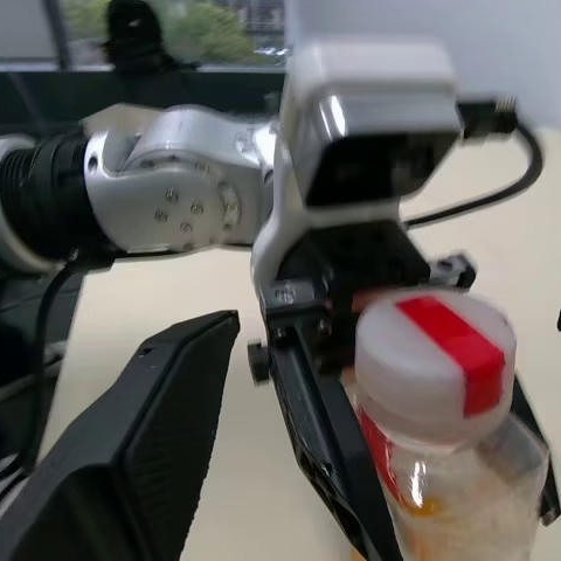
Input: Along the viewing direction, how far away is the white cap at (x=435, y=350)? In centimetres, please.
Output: 9.6 centimetres
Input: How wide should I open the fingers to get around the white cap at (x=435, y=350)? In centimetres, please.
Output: 3.4 centimetres
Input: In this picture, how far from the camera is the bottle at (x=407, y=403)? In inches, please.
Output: 3.7 inches
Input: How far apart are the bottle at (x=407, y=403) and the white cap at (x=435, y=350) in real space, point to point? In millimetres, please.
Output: 12 millimetres
